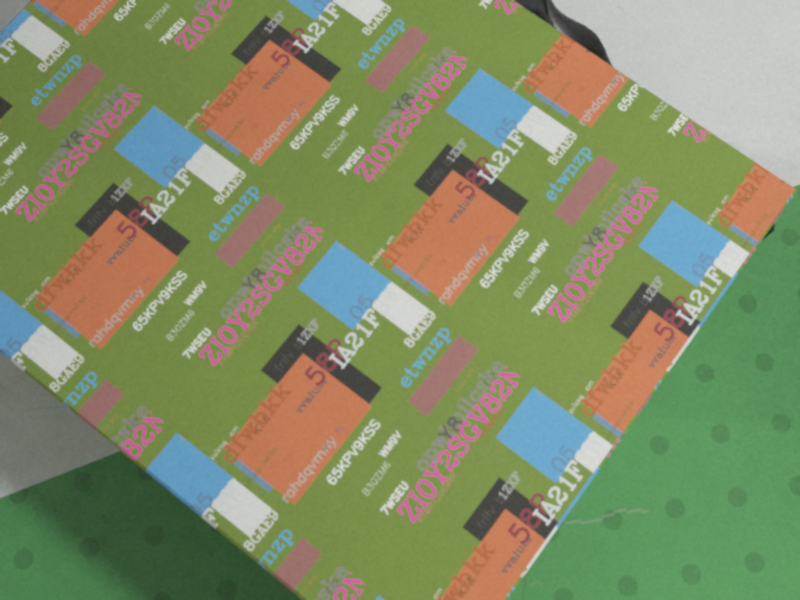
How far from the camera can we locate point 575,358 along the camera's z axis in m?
0.27

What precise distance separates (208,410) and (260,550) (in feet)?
0.13

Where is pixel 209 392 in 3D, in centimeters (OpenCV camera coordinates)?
(-5.0, 2.4, 26.3)

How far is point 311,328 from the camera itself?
26.8cm

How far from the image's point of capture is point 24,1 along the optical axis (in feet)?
1.17

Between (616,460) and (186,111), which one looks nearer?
(186,111)

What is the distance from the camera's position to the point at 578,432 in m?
0.26

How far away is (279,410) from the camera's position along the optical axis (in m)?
0.26

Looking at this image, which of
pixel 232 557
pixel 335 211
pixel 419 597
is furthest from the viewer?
pixel 232 557

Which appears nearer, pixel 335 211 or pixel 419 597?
pixel 419 597

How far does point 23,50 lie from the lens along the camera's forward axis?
0.29 m

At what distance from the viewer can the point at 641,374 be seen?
0.27 meters

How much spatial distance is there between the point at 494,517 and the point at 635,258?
0.08 m

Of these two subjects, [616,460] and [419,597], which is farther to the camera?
[616,460]

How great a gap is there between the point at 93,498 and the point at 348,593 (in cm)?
10.3

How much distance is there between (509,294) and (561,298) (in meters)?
0.01

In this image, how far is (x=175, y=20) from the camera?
293 millimetres

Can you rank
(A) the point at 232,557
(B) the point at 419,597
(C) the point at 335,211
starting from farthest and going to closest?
1. (A) the point at 232,557
2. (C) the point at 335,211
3. (B) the point at 419,597

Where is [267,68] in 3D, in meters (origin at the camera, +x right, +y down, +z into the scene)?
(-0.038, -0.067, 0.289)

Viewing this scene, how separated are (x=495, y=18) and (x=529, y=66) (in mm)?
18

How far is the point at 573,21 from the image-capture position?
34.8 cm

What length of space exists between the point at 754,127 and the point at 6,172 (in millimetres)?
242

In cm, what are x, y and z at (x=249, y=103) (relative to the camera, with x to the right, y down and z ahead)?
(-4.3, -5.6, 28.6)
